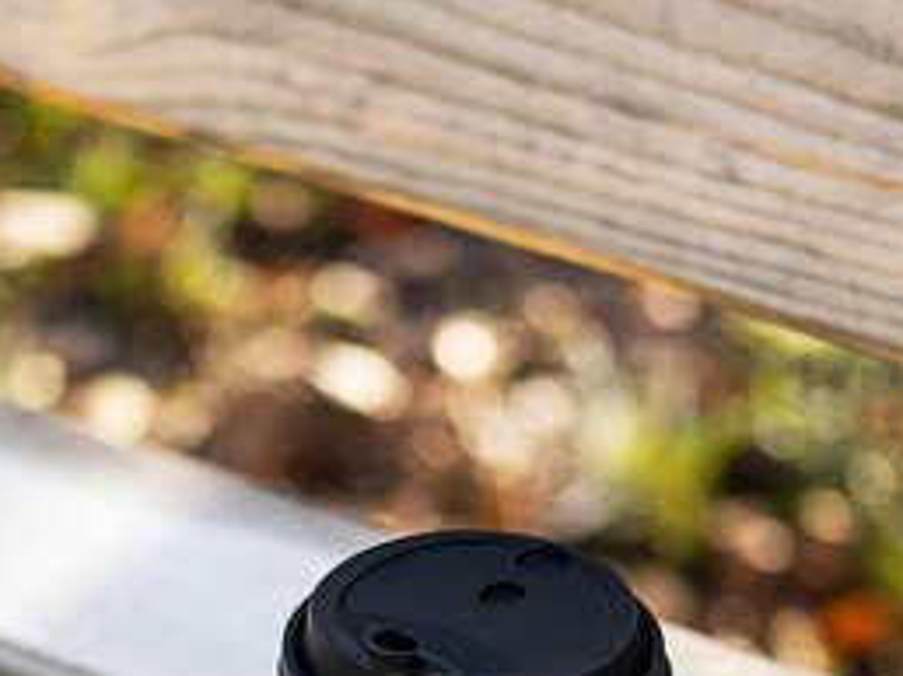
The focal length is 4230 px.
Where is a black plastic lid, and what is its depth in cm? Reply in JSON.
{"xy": [477, 653], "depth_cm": 98.1}
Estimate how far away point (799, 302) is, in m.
1.237
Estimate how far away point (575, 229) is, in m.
1.268
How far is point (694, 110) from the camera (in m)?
1.224
